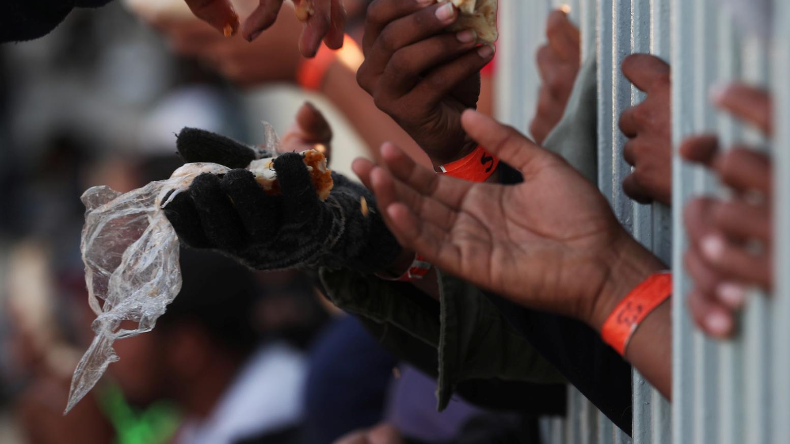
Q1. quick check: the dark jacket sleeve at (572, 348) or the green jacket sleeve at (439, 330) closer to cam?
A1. The dark jacket sleeve.

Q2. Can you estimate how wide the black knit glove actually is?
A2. 9.2 cm.

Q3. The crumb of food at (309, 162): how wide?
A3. 3.6 cm.

